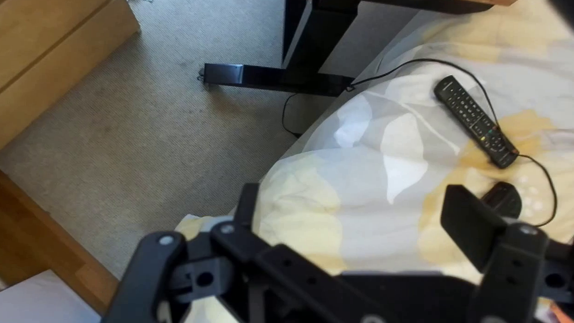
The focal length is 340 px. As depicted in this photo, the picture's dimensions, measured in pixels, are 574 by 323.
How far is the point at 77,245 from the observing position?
1143mm

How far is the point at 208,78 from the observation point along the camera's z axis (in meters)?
1.212

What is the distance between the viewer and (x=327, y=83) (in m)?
1.228

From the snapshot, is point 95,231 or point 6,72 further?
point 95,231

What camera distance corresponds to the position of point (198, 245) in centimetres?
11.4

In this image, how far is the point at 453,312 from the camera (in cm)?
8.2

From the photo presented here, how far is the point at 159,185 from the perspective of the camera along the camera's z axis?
3.980 feet

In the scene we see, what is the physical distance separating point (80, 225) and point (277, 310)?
1277 mm

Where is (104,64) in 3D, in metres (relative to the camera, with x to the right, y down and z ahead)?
(-0.650, -0.348, 1.207)

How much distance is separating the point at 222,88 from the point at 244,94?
0.086 m

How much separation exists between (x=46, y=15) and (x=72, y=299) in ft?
2.820

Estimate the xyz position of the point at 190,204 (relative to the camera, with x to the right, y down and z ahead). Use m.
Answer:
(-0.350, 0.156, 1.230)

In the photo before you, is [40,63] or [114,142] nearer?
[40,63]

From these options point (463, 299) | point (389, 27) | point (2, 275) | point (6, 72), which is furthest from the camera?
point (389, 27)

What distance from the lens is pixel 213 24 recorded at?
1.300 m

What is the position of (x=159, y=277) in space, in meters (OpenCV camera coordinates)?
(-0.034, 0.031, 0.090)

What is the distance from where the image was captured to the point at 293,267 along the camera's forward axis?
0.292ft

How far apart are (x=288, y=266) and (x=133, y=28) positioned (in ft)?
4.396

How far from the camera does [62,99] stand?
1.169 metres

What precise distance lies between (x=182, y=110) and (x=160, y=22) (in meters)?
0.342

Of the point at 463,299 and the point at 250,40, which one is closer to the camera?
the point at 463,299

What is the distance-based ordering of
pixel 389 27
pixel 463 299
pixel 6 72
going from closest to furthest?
1. pixel 463 299
2. pixel 6 72
3. pixel 389 27

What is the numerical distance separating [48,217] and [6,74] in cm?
49.3
